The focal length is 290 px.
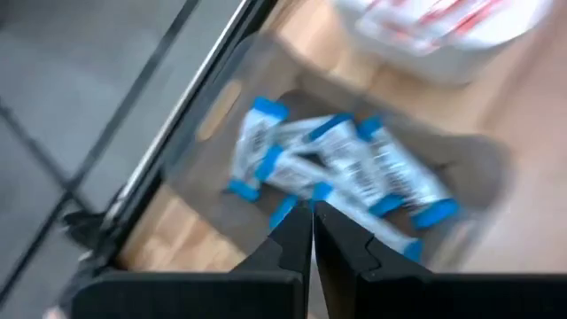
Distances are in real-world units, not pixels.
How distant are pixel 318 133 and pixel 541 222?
0.576 feet

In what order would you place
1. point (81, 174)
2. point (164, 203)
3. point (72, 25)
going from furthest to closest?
point (72, 25)
point (81, 174)
point (164, 203)

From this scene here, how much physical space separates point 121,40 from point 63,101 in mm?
528

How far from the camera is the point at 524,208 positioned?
0.21 metres

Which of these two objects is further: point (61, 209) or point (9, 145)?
point (9, 145)

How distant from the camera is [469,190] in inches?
8.77

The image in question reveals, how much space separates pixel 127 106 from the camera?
5.052 ft

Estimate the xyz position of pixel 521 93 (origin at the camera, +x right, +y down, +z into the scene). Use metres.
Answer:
(0.184, -0.054, 0.222)

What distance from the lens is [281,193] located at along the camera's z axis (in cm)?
26.2

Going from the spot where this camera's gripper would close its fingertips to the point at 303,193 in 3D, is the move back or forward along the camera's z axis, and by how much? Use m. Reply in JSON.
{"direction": "forward", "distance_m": 0.133}

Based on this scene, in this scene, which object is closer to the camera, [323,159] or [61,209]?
[323,159]

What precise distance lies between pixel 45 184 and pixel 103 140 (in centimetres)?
47.5

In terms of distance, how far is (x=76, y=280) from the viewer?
0.996 ft

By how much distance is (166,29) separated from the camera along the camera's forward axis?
5.026ft

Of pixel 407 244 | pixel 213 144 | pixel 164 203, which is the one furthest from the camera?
pixel 164 203

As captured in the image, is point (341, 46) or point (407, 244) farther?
point (341, 46)

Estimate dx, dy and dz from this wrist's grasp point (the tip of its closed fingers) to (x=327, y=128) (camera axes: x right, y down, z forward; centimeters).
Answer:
(2.4, -4.7, 13.1)

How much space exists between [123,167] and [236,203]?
4.765ft

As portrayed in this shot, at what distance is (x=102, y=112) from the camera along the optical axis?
159.1 cm

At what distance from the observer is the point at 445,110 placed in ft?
0.78

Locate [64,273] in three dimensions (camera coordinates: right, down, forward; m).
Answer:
(-1.170, 0.586, 1.497)

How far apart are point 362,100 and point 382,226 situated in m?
0.11

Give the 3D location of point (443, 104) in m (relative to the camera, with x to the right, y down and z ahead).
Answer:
(0.132, -0.049, 0.239)

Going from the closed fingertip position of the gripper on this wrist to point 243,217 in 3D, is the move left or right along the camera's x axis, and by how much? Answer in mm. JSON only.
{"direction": "left", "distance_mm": 51}

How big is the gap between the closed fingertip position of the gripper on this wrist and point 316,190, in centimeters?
12.8

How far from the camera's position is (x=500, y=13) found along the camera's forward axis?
0.17 metres

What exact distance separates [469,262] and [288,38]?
0.26m
